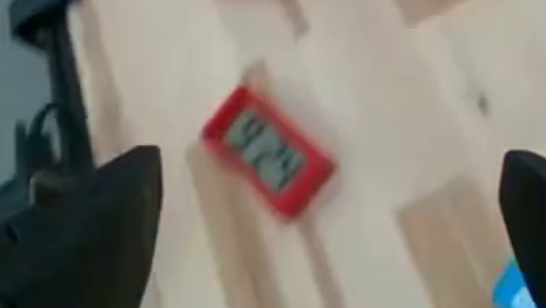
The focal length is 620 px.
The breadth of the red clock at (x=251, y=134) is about 32 mm.
